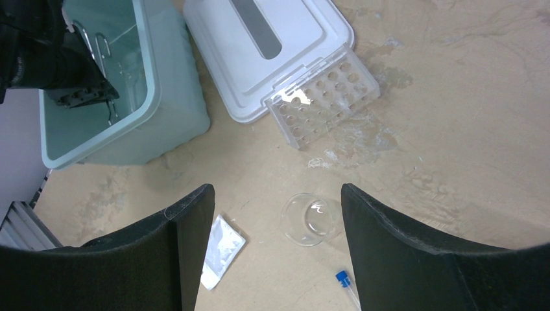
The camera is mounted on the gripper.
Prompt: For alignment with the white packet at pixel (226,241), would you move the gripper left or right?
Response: left

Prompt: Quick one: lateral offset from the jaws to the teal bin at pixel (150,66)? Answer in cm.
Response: 15.1 centimetres to the left

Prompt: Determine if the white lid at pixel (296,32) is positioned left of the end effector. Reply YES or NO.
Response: NO

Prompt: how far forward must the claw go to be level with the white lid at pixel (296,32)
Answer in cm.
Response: around 32.3 centimetres

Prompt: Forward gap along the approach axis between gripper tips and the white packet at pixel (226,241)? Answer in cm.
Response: around 8.2 centimetres

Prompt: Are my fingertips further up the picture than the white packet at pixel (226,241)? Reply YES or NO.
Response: YES

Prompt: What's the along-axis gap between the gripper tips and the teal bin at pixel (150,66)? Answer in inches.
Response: around 8.3 inches

